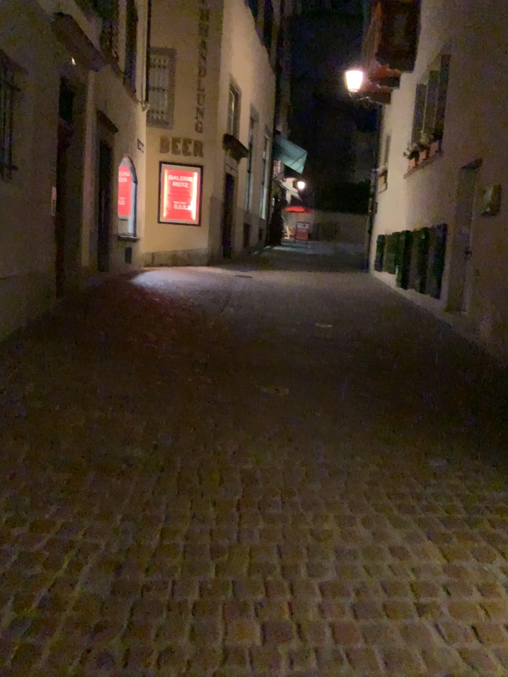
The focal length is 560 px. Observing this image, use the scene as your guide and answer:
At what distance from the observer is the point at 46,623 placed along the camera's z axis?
5.79 ft

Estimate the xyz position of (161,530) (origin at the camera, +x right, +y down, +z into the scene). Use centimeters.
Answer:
(-38, 78, 230)

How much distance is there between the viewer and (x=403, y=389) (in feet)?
14.0

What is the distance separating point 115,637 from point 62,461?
1275 mm

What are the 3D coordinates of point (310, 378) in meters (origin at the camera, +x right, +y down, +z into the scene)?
(0.44, 0.32, 4.45)

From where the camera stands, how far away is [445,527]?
7.76 ft

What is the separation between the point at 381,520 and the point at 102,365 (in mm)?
2747

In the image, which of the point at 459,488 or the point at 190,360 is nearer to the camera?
the point at 459,488

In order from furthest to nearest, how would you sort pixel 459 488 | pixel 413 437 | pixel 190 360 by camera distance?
pixel 190 360, pixel 413 437, pixel 459 488

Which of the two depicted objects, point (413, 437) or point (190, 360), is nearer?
point (413, 437)

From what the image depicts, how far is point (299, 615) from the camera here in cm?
183

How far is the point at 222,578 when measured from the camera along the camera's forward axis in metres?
2.01

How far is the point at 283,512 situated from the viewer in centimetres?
246

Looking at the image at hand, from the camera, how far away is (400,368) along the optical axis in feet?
15.8

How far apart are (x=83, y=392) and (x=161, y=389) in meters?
0.54

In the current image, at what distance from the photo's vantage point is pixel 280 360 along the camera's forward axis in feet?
16.2

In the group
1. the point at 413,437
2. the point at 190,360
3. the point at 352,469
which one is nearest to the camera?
the point at 352,469

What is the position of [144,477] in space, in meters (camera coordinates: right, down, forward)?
(-0.53, 0.68, 2.76)

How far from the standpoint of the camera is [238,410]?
3733mm

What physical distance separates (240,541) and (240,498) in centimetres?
35

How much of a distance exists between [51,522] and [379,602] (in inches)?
51.6

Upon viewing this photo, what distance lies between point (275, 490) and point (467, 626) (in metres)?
1.06
